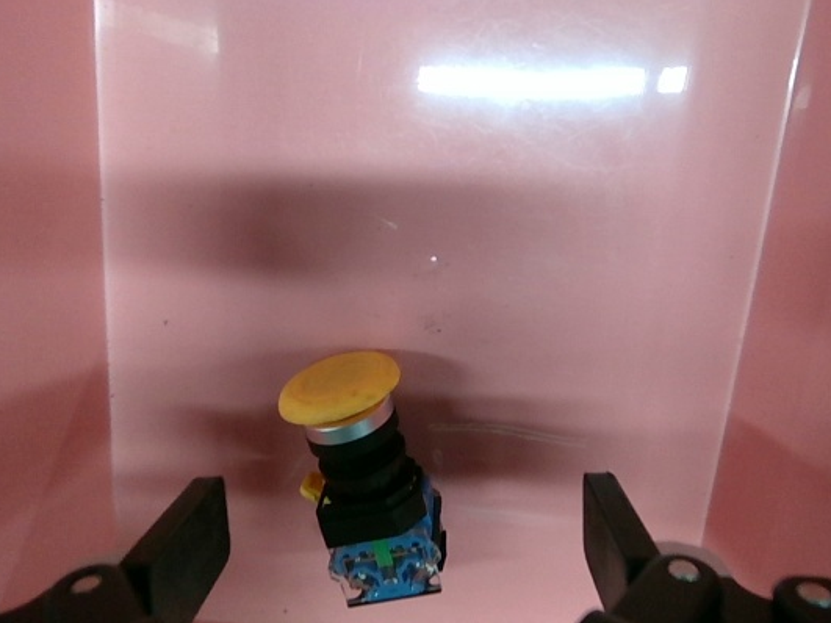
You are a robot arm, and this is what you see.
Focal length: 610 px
Depth aside, aligning with the pink bin at pixel (21, 210) needs a move of 10.9 cm left and 7.7 cm up.
Judging by eye, the pink bin at pixel (21, 210) is 17.0 cm from the camera.
Along the gripper's pointing direction, the button at pixel (362, 481) lies ahead of the fingertips by 2.7 cm.
The lateral shift required before the jaws line up with the button at pixel (362, 481) is 1.6 cm left.
